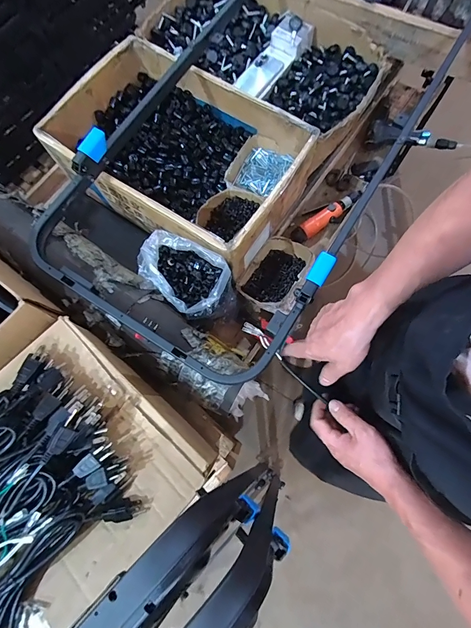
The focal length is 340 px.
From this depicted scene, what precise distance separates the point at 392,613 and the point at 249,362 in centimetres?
130.6

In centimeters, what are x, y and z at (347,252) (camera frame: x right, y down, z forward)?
(51.8, -28.4, 158.4)

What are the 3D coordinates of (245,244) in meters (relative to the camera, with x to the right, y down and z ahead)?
(0.019, -0.137, 0.676)

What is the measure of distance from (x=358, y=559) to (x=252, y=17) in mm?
1923

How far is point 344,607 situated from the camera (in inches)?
52.62

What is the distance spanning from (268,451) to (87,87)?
128.9 centimetres

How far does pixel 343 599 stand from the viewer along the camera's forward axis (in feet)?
4.42

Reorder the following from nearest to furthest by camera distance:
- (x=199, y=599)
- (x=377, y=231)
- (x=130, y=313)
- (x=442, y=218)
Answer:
1. (x=442, y=218)
2. (x=130, y=313)
3. (x=199, y=599)
4. (x=377, y=231)

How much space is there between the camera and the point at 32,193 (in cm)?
97.3

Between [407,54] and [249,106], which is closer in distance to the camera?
[249,106]

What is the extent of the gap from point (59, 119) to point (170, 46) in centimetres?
41.6

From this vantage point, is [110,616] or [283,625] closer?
[110,616]

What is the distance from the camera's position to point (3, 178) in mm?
1739

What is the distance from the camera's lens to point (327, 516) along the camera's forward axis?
1.43 metres

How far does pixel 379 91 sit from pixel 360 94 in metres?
0.17

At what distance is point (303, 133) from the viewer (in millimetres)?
745

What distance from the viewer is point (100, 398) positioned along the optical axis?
53.1 centimetres

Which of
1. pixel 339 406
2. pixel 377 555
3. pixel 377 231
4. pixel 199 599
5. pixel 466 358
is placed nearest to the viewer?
pixel 466 358

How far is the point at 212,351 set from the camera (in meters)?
0.60

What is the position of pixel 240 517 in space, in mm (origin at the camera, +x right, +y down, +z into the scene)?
(8, 298, 506)

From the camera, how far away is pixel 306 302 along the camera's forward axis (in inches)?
21.74

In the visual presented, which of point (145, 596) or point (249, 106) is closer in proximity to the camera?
point (145, 596)

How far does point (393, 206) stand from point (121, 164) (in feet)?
3.92
